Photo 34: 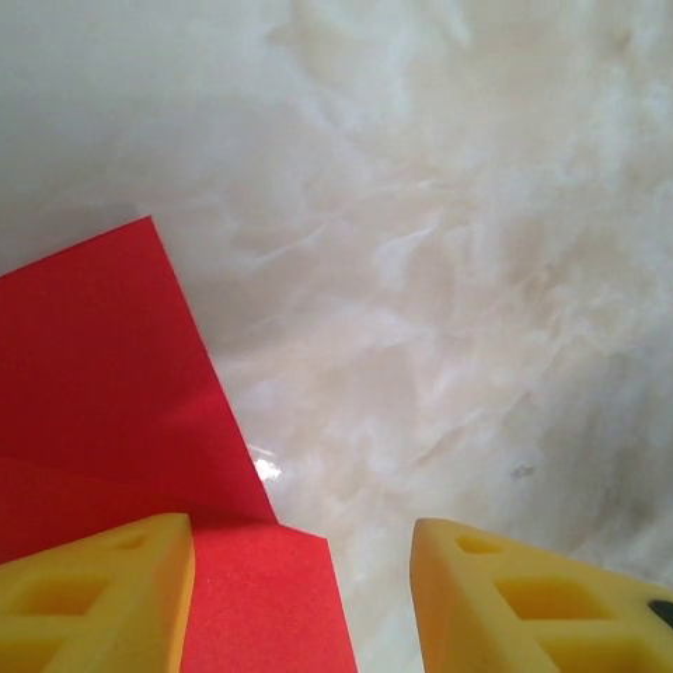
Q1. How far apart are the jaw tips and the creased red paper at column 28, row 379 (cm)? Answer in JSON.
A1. {"value_cm": 5.6}

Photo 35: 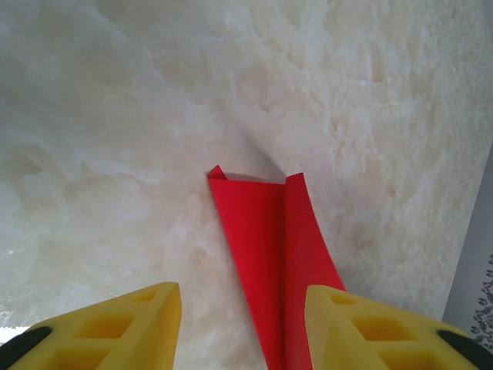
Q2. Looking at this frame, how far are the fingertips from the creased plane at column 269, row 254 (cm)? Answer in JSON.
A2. {"value_cm": 14.3}

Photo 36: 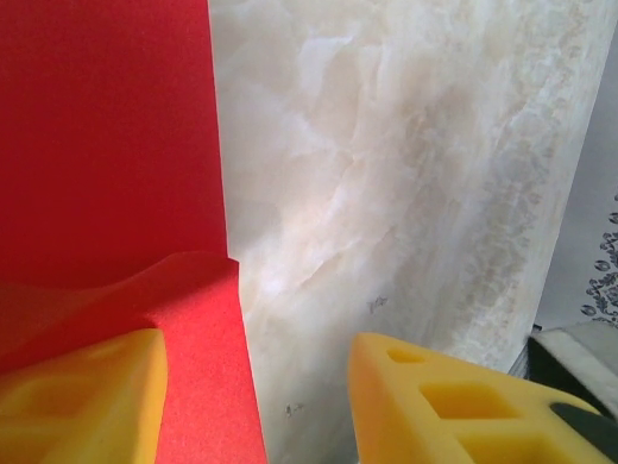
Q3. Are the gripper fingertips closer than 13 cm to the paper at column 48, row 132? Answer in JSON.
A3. {"value": true}

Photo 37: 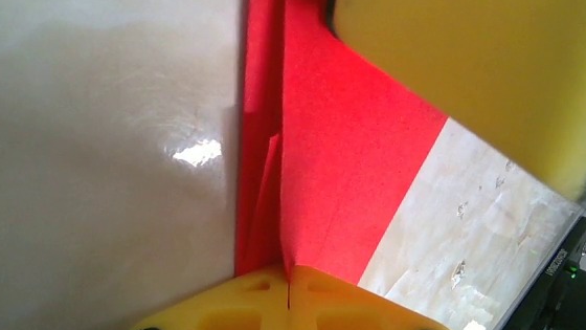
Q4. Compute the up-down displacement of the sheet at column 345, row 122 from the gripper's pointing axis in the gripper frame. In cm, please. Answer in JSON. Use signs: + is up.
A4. {"up_cm": 3.4}

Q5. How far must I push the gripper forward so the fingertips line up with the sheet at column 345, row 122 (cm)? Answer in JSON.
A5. {"value_cm": 1.6}

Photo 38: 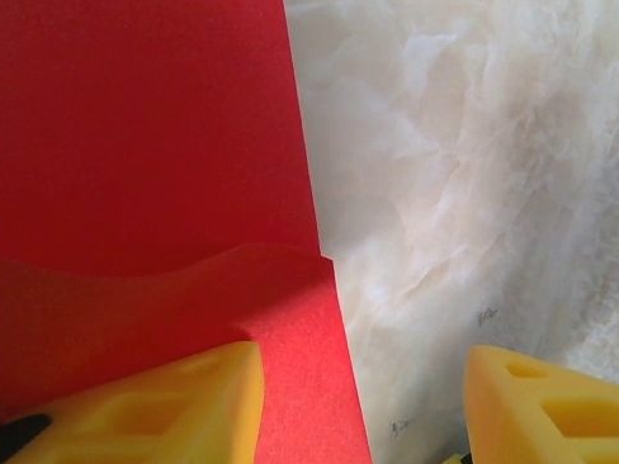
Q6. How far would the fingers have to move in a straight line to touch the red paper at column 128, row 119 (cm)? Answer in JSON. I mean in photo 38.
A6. {"value_cm": 6.0}

